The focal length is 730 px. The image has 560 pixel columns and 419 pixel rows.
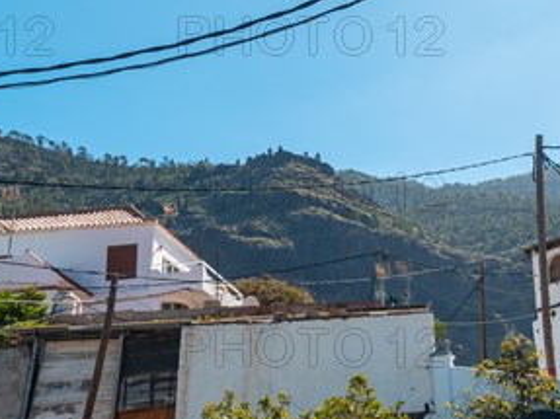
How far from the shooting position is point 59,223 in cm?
3677

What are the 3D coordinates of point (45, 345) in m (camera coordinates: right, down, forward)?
(-5.98, 3.56, 19.49)

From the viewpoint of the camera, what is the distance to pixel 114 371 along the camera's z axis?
19132 mm

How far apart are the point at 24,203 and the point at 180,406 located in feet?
184

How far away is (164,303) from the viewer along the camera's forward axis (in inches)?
1240

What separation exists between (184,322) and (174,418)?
8.17ft

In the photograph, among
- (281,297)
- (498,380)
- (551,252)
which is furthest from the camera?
(281,297)

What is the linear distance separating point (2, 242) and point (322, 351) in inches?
851

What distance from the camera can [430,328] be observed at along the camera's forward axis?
1808 cm

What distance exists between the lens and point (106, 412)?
18.6 metres

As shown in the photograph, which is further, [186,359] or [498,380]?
[186,359]

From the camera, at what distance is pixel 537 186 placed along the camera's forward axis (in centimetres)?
1906

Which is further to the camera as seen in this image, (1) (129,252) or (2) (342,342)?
(1) (129,252)

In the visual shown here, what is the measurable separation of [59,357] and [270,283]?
52.0 ft

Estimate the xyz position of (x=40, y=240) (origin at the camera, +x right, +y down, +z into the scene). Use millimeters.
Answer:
(-10902, 1496, 34978)

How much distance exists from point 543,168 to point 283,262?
190 ft

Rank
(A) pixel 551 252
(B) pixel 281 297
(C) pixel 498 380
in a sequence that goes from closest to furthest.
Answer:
(C) pixel 498 380 < (A) pixel 551 252 < (B) pixel 281 297

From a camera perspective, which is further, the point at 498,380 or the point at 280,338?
the point at 280,338

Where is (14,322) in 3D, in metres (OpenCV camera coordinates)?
(-7.50, 3.27, 21.70)

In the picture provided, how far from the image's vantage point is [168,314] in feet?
71.2

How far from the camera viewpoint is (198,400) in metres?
18.4

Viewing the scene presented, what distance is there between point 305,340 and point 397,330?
2.36 m

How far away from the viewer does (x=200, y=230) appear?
3177 inches
